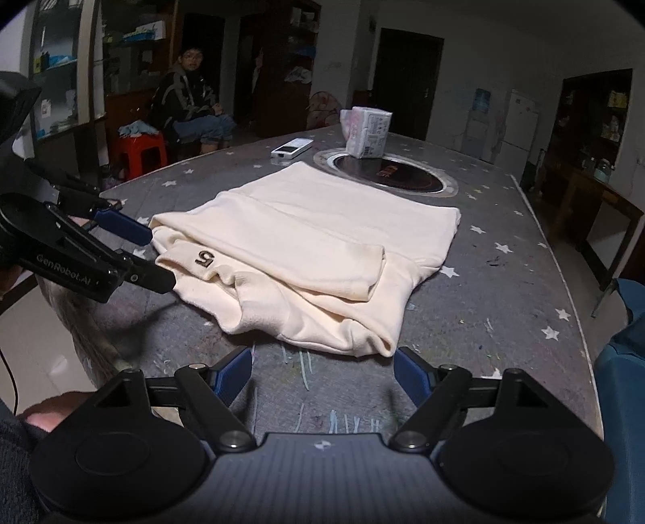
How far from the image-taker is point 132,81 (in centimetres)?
163.9

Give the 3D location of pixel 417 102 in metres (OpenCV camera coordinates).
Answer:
(1.519, -2.828, 4.042)

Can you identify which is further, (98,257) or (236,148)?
(236,148)

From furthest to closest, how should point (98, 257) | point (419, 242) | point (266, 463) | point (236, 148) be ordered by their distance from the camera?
point (236, 148) → point (419, 242) → point (98, 257) → point (266, 463)

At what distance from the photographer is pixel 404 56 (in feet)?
12.072

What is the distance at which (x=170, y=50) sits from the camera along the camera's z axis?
1.651 meters

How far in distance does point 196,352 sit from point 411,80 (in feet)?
16.829

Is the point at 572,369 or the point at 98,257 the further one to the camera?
the point at 572,369

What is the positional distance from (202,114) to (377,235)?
79.77 inches

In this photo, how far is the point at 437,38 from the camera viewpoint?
3.308m

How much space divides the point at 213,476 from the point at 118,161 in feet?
7.300

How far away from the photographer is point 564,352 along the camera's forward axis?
8.53 inches

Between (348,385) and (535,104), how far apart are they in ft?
15.909

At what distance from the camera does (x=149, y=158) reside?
5.579ft

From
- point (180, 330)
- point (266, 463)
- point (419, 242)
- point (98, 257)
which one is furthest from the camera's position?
point (419, 242)

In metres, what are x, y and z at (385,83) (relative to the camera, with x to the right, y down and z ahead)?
(1.024, -3.171, 4.037)

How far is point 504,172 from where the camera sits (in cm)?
89.7

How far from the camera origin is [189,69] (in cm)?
157.9

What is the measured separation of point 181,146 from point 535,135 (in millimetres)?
4682

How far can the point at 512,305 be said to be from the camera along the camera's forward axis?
26.7 centimetres

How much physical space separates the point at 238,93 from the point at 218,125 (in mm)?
2760

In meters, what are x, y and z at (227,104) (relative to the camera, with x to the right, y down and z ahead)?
(-1.503, -2.770, 4.021)

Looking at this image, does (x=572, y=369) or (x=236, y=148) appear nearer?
(x=572, y=369)
